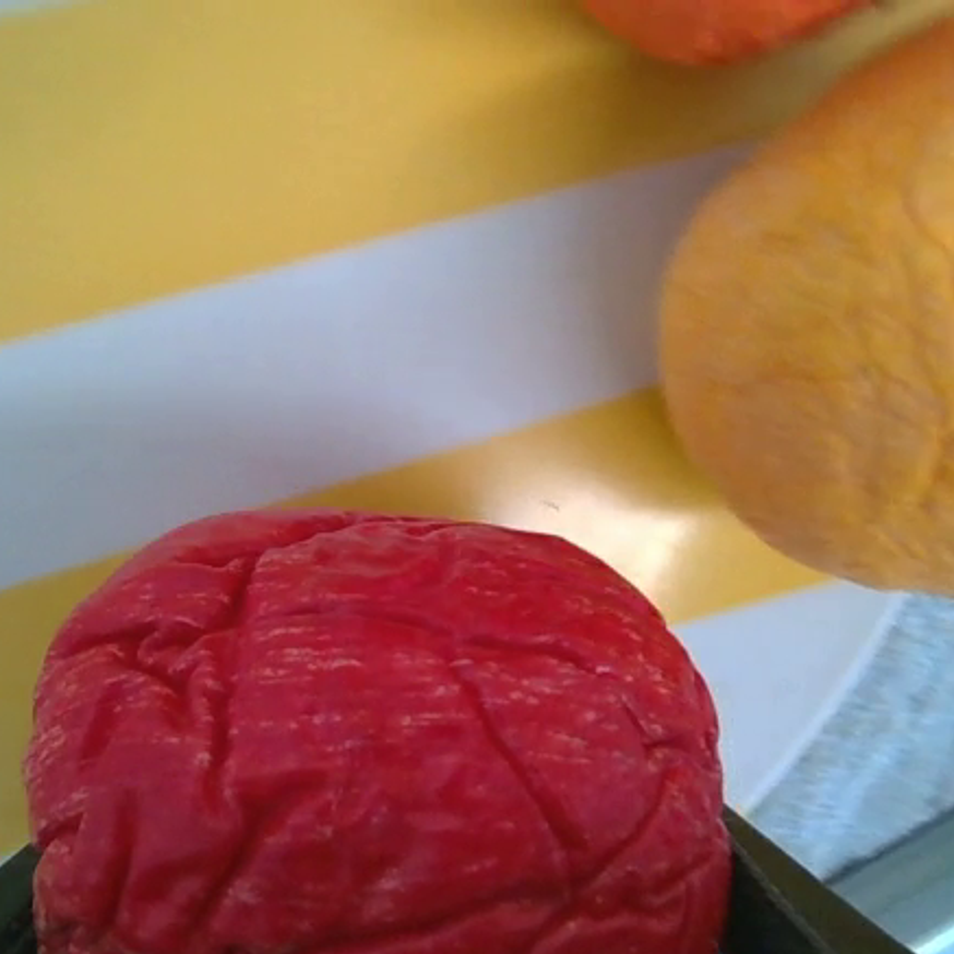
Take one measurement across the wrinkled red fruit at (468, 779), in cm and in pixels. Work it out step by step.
True size ≈ 6.0 cm
Edges: (27, 779), (721, 779)
Apparent size = 721 − 27 = 694 px
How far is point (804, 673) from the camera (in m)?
0.14
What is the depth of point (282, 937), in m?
0.06
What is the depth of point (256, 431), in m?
0.11
